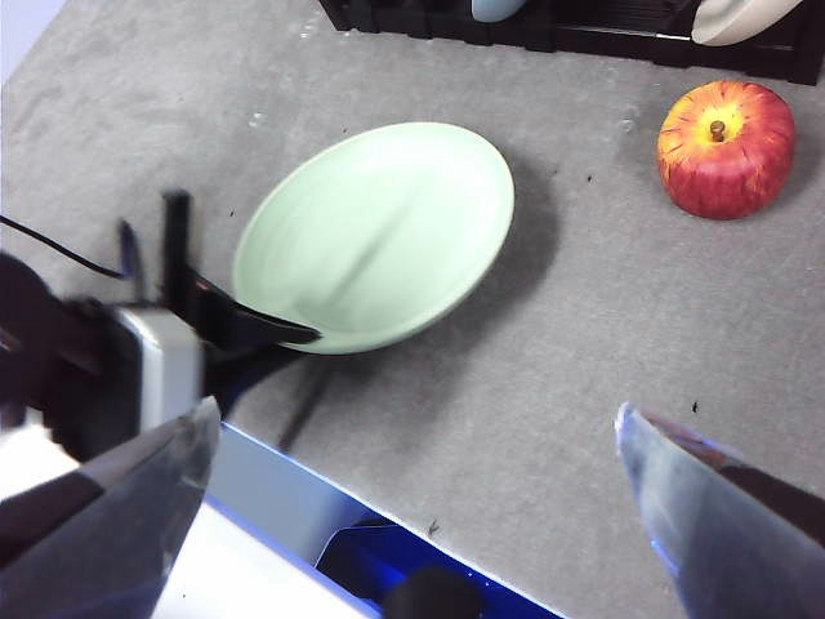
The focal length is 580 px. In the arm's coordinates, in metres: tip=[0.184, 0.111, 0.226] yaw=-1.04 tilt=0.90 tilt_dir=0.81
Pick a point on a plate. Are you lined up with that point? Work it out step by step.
Plate: pixel (380, 232)
Where the gripper would land if lowered vertically: (547, 533)
Error right in the image ~ -0.105 m
Error up in the image ~ 0.216 m
Image right, in the arm's axes = (cos(yaw), sin(yaw)) = (cos(-1.04), sin(-1.04)) = (0.506, -0.862)
Image up, in the arm's axes = (-sin(yaw), cos(yaw)) = (0.862, 0.506)
Move = error right * image right + error up * image up = -0.105 * (0.506, -0.862) + 0.216 * (0.862, 0.506) = (0.133, 0.200) m
Target = tip + move = (0.184, 0.111) + (0.133, 0.200) = (0.317, 0.311) m
Length of the move = sqrt(0.133**2 + 0.200**2) = 0.240 m
Lined up (within 0.02 m)? 0.240 >= 0.02, so no
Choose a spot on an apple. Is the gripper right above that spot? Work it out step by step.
Apple: pixel (725, 147)
Where the gripper would land if lowered vertically: (547, 533)
Error right in the image ~ 0.117 m
Error up in the image ~ 0.177 m
Image right, in the arm's axes = (cos(yaw), sin(yaw)) = (cos(-1.04), sin(-1.04)) = (0.506, -0.862)
Image up, in the arm's axes = (-sin(yaw), cos(yaw)) = (0.862, 0.506)
Move = error right * image right + error up * image up = 0.117 * (0.506, -0.862) + 0.177 * (0.862, 0.506) = (0.212, -0.011) m
Target = tip + move = (0.184, 0.111) + (0.212, -0.011) = (0.396, 0.100) m
Length of the move = sqrt(0.212**2 + (-0.011)**2) = 0.212 m
Lined up (within 0.02 m)? 0.212 >= 0.02, so no
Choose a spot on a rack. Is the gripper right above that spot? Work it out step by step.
Rack: pixel (619, 39)
Where the gripper would land if lowered vertically: (547, 533)
Error right in the image ~ 0.083 m
Error up in the image ~ 0.323 m
Image right, in the arm's axes = (cos(yaw), sin(yaw)) = (cos(-1.04), sin(-1.04)) = (0.506, -0.862)
Image up, in the arm's axes = (-sin(yaw), cos(yaw)) = (0.862, 0.506)
Move = error right * image right + error up * image up = 0.083 * (0.506, -0.862) + 0.323 * (0.862, 0.506) = (0.320, 0.092) m
Target = tip + move = (0.184, 0.111) + (0.320, 0.092) = (0.504, 0.203) m
Length of the move = sqrt(0.320**2 + 0.092**2) = 0.333 m
Lined up (within 0.02 m)? 0.333 >= 0.02, so no
